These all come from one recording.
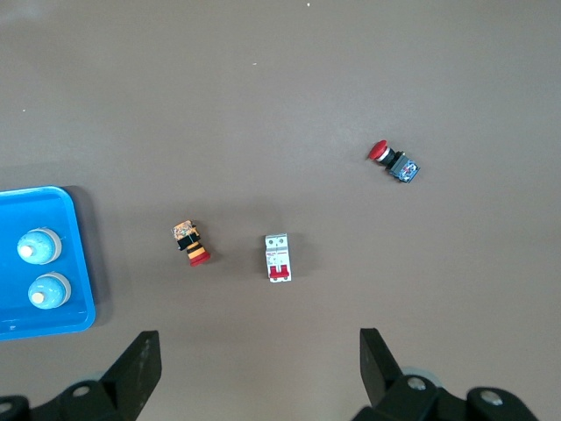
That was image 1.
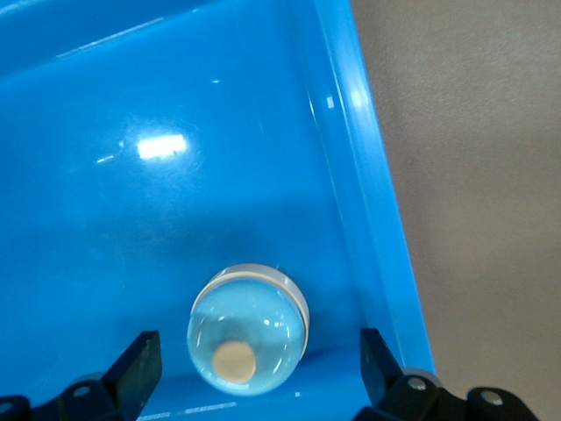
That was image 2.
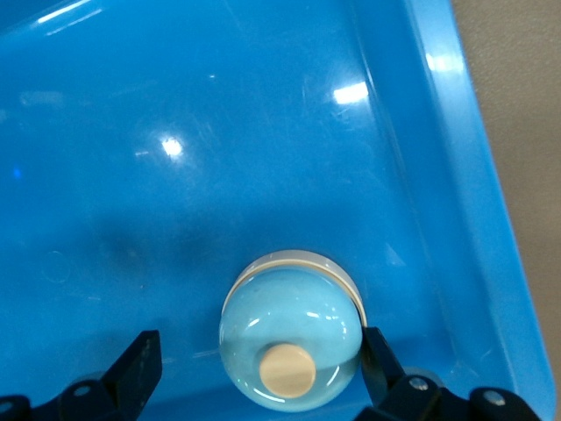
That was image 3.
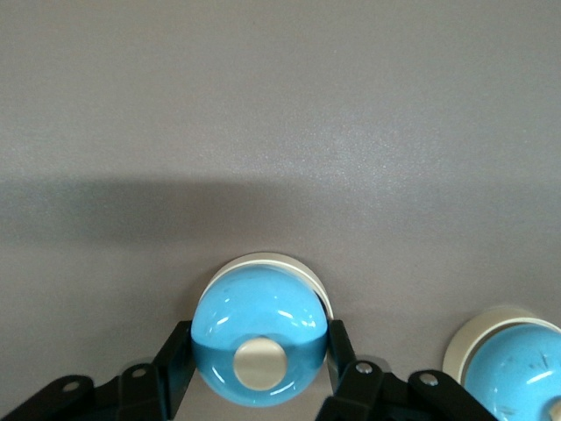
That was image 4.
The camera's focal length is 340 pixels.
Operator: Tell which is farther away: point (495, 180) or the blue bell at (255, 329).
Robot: Point (495, 180) is further.
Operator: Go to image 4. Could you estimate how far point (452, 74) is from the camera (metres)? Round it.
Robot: It's roughly 0.16 m from the lens.
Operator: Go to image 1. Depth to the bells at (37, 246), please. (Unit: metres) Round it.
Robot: 0.56 m from the camera.
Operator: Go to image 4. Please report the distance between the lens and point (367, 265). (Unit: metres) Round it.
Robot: Roughly 0.17 m.
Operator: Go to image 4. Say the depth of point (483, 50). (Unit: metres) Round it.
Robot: It's roughly 0.16 m from the lens.
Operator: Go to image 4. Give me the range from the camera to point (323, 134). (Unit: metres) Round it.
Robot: 0.16 m from the camera.
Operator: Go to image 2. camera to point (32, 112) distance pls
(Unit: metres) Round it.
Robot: The camera is 0.19 m from point (32, 112).
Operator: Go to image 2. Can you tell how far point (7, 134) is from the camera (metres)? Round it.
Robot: I'd say 0.19 m.
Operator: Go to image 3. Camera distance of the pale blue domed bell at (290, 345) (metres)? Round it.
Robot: Estimated at 0.12 m.
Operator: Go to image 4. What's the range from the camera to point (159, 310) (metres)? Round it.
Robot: I'd estimate 0.16 m.
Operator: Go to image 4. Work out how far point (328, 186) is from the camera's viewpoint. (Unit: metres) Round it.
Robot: 0.16 m from the camera.
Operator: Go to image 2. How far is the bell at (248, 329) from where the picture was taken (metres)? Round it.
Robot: The camera is 0.16 m from the bell at (248, 329).
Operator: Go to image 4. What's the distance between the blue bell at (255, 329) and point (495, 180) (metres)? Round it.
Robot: Just about 0.14 m.
